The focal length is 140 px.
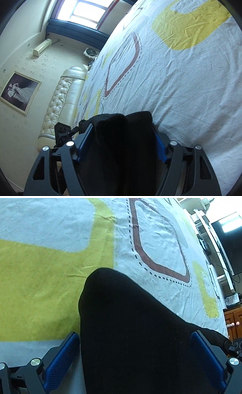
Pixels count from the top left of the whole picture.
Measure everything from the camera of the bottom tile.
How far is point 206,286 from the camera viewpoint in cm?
45.8

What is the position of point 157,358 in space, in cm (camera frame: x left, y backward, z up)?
(-3.9, -13.9, -6.9)

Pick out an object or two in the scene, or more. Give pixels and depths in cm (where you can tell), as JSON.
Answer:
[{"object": "black pants", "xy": [135, 351]}, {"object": "bedsheet", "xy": [32, 259], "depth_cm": 10.0}]

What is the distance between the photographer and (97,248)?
0.154 metres

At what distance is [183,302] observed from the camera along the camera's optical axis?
0.264 metres

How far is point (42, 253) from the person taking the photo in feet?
0.352

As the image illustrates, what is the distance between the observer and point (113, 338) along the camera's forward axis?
12.1cm

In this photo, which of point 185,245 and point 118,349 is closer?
point 118,349

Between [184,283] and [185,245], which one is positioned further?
[185,245]

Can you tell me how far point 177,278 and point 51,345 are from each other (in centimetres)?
26.2

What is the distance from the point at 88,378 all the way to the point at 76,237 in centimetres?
13.8

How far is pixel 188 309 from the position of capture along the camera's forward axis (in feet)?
0.894

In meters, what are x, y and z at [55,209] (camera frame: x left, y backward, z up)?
(0.077, -0.127, 0.097)

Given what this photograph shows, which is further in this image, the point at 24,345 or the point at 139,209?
the point at 139,209

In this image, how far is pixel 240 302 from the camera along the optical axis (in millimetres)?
1261

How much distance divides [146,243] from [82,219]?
12.9 cm

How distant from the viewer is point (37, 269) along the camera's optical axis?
0.101 meters

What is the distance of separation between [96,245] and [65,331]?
0.334 ft
